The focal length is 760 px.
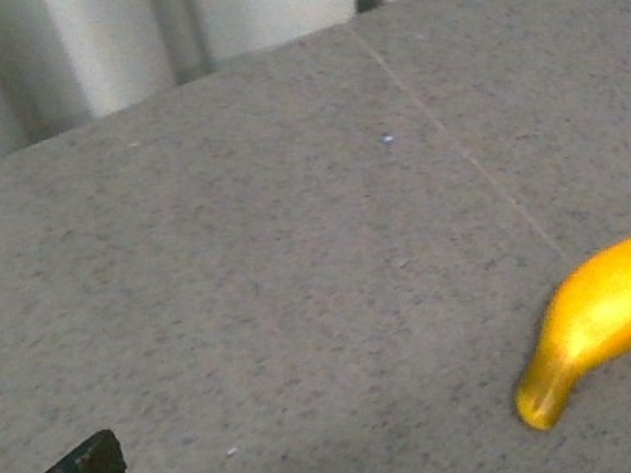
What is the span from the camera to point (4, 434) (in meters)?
0.29

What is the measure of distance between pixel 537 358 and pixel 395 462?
64mm

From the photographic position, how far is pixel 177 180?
36.9cm

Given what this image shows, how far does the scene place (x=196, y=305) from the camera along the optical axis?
318mm

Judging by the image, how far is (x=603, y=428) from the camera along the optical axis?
265 millimetres

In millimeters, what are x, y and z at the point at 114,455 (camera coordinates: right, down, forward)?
(-24, 27, 92)

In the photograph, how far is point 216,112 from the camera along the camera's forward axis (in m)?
0.40

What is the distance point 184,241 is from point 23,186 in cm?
9.3

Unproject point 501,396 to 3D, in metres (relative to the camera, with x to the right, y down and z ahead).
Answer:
(0.070, 0.060, 0.278)

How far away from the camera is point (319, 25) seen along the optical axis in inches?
17.07

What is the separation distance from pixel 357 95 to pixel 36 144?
0.17 meters

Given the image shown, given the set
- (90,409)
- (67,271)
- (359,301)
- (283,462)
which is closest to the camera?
(283,462)

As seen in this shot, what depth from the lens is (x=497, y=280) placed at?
312mm

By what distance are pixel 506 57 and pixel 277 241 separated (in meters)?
0.17

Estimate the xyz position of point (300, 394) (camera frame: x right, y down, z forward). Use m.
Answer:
(-0.006, 0.061, 0.287)

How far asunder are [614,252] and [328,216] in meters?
0.13

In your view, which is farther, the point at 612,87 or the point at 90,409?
the point at 612,87

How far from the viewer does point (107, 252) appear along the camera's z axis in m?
0.34

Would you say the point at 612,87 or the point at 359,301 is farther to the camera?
the point at 612,87

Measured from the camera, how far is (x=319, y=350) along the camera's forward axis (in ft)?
0.98

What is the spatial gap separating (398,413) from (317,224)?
0.330 feet

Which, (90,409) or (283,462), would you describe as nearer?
(283,462)

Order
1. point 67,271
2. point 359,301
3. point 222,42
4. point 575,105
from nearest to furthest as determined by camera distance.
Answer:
point 359,301 < point 67,271 < point 575,105 < point 222,42
